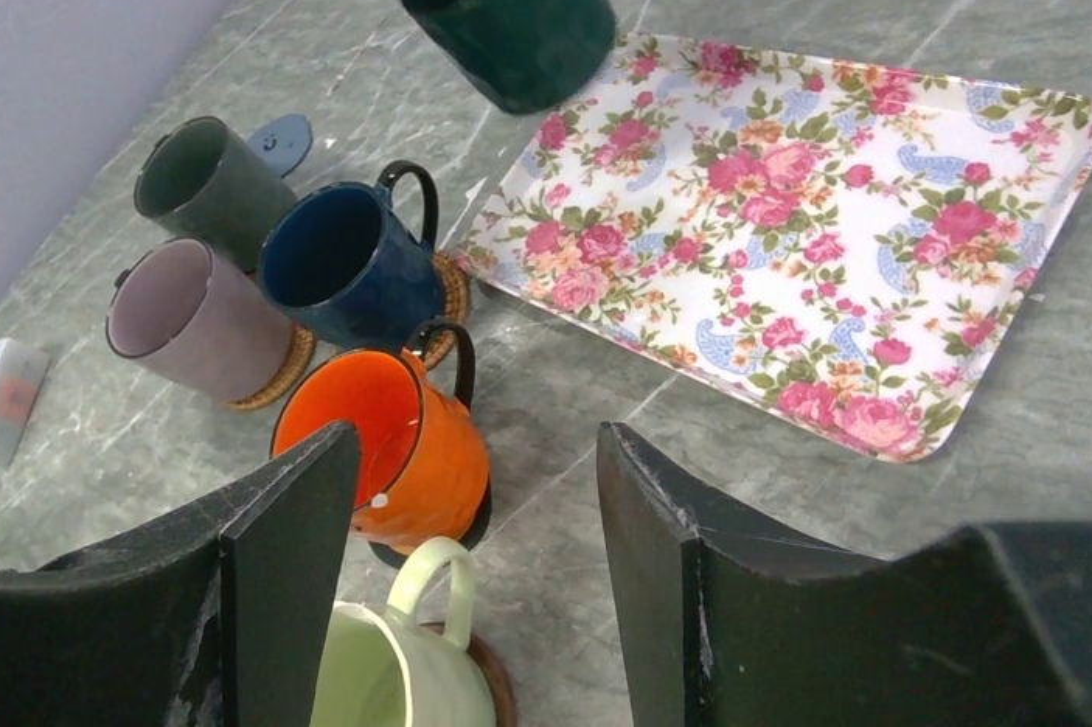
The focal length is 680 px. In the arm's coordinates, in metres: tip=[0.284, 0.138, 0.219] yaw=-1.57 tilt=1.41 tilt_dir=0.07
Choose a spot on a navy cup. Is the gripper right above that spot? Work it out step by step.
Navy cup: at (368, 292)
Going straight down, the gripper lands at: (668, 598)
Offset right in the image ≈ -0.133 m
Offset up in the image ≈ 0.159 m
Image right, in the arm's axes = (cos(yaw), sin(yaw)) = (cos(-1.57), sin(-1.57)) = (0.001, -1.000)
Image up, in the arm's axes = (-sin(yaw), cos(yaw)) = (1.000, 0.001)
Move = offset right × image right + offset up × image up = -0.133 × (0.001, -1.000) + 0.159 × (1.000, 0.001) = (0.159, 0.133) m
New position = tip + move = (0.284, 0.138) + (0.159, 0.133) = (0.443, 0.271) m
Distance to move = √(0.159² + 0.133²) = 0.207 m
Lined up (within 0.02 m)? 0.207 ≥ 0.02, so no
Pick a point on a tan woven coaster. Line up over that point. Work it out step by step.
Tan woven coaster: at (260, 401)
Going straight down, the gripper lands at: (668, 598)
Offset right in the image ≈ -0.269 m
Offset up in the image ≈ 0.148 m
Image right, in the arm's axes = (cos(yaw), sin(yaw)) = (cos(-1.57), sin(-1.57)) = (0.001, -1.000)
Image up, in the arm's axes = (-sin(yaw), cos(yaw)) = (1.000, 0.001)
Move = offset right × image right + offset up × image up = -0.269 × (0.001, -1.000) + 0.148 × (1.000, 0.001) = (0.148, 0.269) m
New position = tip + move = (0.284, 0.138) + (0.148, 0.269) = (0.432, 0.407) m
Distance to move = √(0.148² + 0.269²) = 0.307 m
Lined up before moving (within 0.02 m)? 0.307 ≥ 0.02, so no
